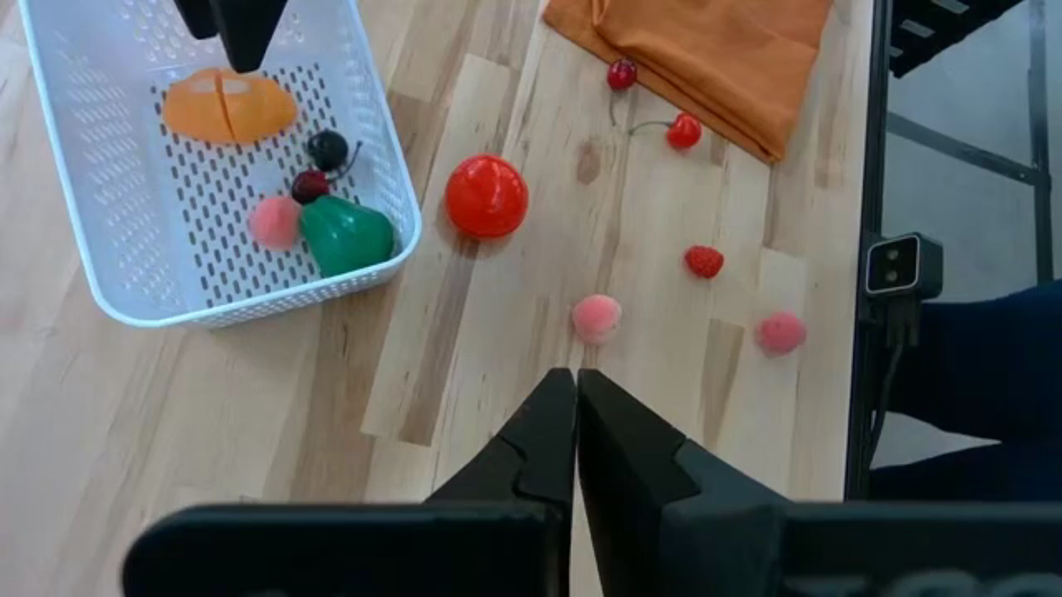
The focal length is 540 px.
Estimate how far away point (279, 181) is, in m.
0.342
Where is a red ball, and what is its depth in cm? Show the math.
Position in the image: (485, 188)
Edge pixels: (486, 155), (486, 237)
Apparent span = 237 - 155 = 82 px
Real span ≈ 5.3 cm
Depth = focal length · real span / apparent span = 540 · 5.3 / 82 = 34.9 cm
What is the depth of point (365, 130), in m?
0.338
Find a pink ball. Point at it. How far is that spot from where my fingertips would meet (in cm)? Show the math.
Where the fingertips would meet: pixel (584, 397), depth ≈ 11.0 cm
Pink ball: pixel (599, 312), depth ≈ 36.1 cm
Forward = object depth - fingertip depth = 36.1 - 11.0 = 25.1 cm
Right of the fingertips ≈ 3.3 cm
Down from the fingertips ≈ -1.3 cm
Distance = √(forward² + right² + down²) = √(25.1² + 3.3² + (-1.3)²) = 25.3 cm
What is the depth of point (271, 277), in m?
0.330
